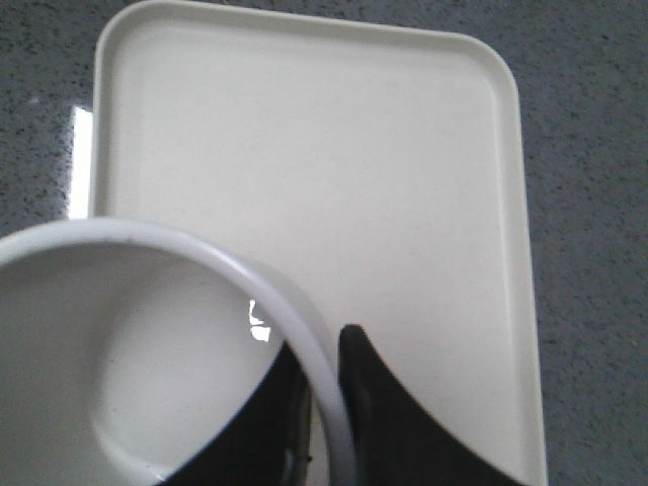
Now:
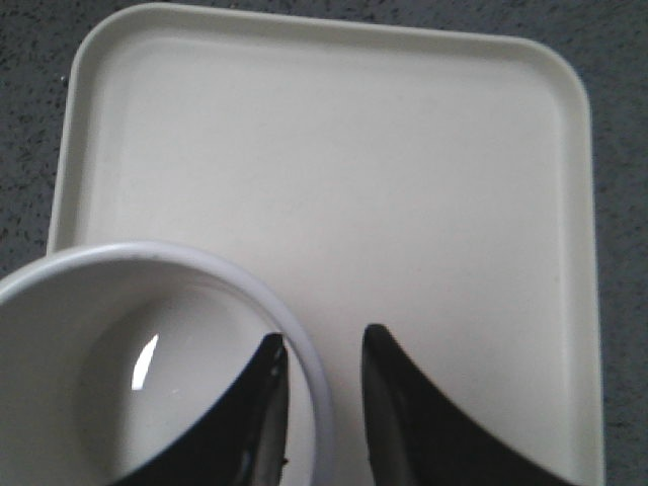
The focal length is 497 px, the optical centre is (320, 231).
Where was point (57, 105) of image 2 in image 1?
[81, 85]
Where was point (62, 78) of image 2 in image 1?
[83, 62]
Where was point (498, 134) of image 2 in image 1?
[444, 111]
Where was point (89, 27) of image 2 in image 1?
[104, 18]
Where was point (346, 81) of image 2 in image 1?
[323, 67]
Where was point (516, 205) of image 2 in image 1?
[459, 168]
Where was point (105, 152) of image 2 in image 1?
[125, 125]
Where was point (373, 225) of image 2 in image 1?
[347, 185]
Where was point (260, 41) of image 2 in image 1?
[251, 32]
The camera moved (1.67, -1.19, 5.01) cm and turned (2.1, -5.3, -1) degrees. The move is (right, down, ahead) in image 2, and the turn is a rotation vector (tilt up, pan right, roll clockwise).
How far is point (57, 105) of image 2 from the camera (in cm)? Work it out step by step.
Match in image 1: (81, 85)
Lens distortion: small
With the camera's turn undone = (81, 85) rotated by (-2.1, 5.3, 1) degrees = (140, 106)
Disparity in x = 140 - 57 = 83 px
Pixels from centre = 140 - 320 = -180 px
Depth = (focal length * move right - pixels from centre * move ahead) / disparity = (497 * 1.67 - (-180) * 5.01) / 83 = (829.99 - (-901.8)) / 83 = 1731.79 / 83 = 20.9 cm
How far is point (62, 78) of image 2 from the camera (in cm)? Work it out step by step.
Match in image 1: (83, 62)
Lens distortion: small
With the camera's turn undone = (83, 62) rotated by (-2.1, 5.3, 1) degrees = (142, 85)
Disparity in x = 142 - 62 = 80 px
Pixels from centre = 142 - 320 = -178 px
Depth = (focal length * move right - pixels from centre * move ahead) / disparity = (497 * 1.67 - (-178) * 5.01) / 80 = (829.99 - (-891.78)) / 80 = 1721.77 / 80 = 21.5 cm
